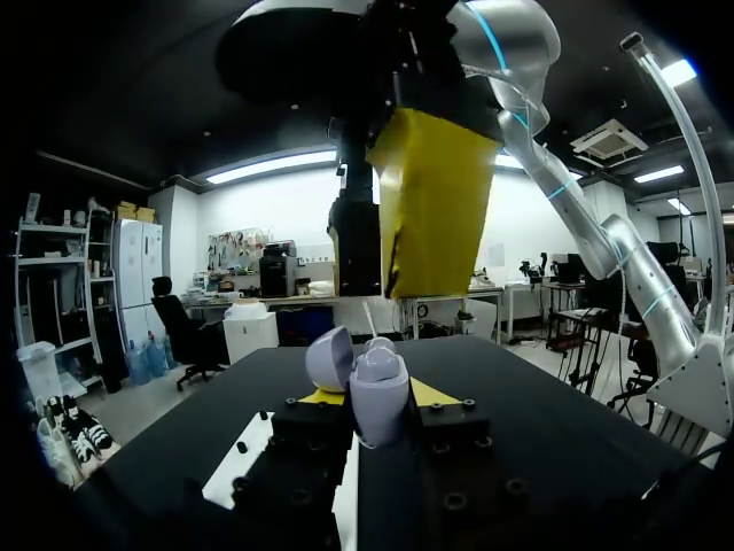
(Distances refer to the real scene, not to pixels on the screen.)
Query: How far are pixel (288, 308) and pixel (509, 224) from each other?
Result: It's about 321.5 centimeters.
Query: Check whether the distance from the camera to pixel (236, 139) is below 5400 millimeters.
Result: yes
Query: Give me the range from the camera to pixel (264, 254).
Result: About 266.5 centimeters from the camera.
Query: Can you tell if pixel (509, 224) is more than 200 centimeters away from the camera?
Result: yes
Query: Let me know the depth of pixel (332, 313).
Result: The depth is 287.1 centimeters.
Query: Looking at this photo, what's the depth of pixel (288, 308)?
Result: It's 269.4 centimeters away.
